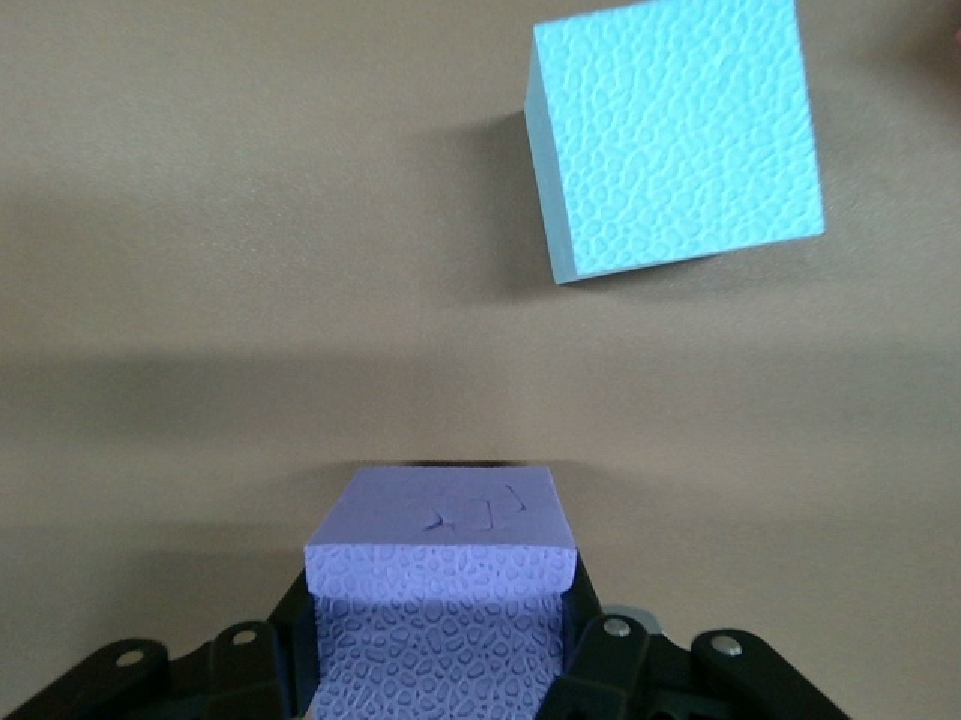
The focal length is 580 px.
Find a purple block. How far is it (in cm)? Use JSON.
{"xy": [442, 566], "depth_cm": 12.6}
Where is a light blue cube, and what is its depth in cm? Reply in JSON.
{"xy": [668, 111], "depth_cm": 13.3}
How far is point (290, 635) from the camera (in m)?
0.118
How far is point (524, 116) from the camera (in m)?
0.191
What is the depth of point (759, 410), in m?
0.200
